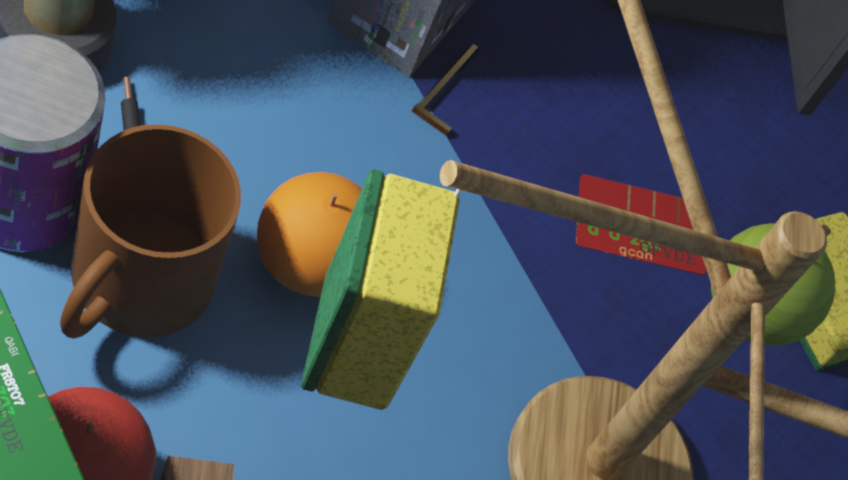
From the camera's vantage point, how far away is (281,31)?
1060 mm

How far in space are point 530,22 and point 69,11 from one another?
318 mm

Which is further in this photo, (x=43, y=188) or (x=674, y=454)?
(x=674, y=454)

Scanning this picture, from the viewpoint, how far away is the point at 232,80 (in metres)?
1.031

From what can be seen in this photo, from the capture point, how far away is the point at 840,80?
3.813 feet

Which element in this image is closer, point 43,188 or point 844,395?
point 43,188

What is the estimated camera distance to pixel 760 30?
115.5 centimetres

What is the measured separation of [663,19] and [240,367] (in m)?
0.405

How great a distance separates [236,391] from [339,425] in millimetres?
60

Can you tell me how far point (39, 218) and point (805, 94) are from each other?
44.4 cm

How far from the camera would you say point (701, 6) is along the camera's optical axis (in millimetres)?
1151

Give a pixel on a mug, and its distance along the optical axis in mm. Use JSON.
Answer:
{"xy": [156, 213], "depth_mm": 965}

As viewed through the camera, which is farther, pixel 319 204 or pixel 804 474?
pixel 804 474

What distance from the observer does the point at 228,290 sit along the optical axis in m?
0.956

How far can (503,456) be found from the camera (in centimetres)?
94.7

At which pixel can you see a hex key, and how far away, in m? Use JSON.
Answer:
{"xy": [440, 88], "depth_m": 1.061}

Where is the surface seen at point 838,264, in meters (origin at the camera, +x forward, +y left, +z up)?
(1.036, -0.257, -0.015)

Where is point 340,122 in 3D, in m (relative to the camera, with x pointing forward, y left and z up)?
(1.036, 0.052, 0.073)

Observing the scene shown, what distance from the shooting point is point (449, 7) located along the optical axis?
1.041 m
